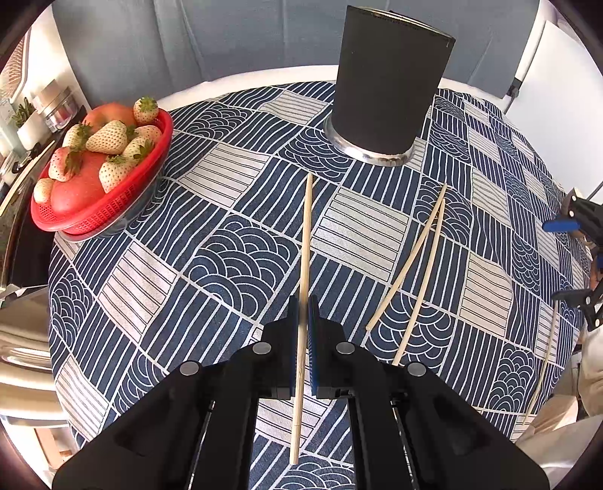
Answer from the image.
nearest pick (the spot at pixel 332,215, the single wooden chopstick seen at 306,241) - the single wooden chopstick seen at 306,241
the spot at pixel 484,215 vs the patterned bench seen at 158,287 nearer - the patterned bench seen at 158,287
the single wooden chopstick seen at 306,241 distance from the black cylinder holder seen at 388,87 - 15.5 centimetres
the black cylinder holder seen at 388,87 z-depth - 15.8 centimetres
